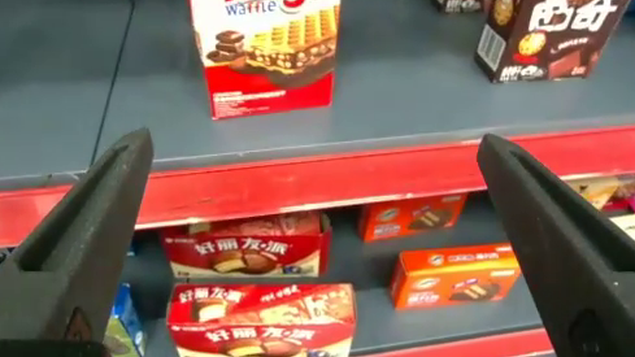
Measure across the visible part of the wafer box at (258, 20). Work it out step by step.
True span ≈ 9.8 cm
Endpoints: (192, 20), (338, 20)
Span in pixels = 338 - 192 = 146 px
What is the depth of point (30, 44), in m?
0.41
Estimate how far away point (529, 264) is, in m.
0.10
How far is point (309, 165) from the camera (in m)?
0.30
